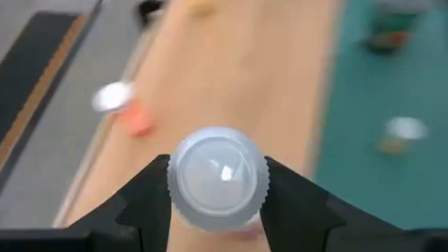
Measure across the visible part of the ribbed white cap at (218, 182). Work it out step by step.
True size ≈ 3.1 cm
Edges: (218, 126), (218, 231)
Size in pixels = 231 - 126 = 105 px
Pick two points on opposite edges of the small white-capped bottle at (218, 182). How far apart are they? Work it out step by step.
True size ≈ 3.1 cm
Edges: (218, 126), (218, 231)
Size in pixels = 231 - 126 = 105 px
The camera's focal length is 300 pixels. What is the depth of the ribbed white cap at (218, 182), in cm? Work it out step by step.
Distance = focal length * true size / size in pixels = 300 * 3.1 / 105 = 8.9 cm
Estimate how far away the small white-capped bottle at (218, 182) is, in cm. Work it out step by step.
Distance = focal length * true size / size in pixels = 300 * 3.1 / 105 = 8.9 cm
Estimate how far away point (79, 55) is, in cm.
182.3
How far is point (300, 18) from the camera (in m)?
0.310
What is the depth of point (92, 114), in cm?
157.8
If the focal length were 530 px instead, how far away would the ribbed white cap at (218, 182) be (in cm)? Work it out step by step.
Distance = focal length * true size / size in pixels = 530 * 3.1 / 105 = 15.6 cm
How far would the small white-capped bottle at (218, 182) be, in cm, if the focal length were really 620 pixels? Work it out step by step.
Distance = focal length * true size / size in pixels = 620 * 3.1 / 105 = 18.3 cm
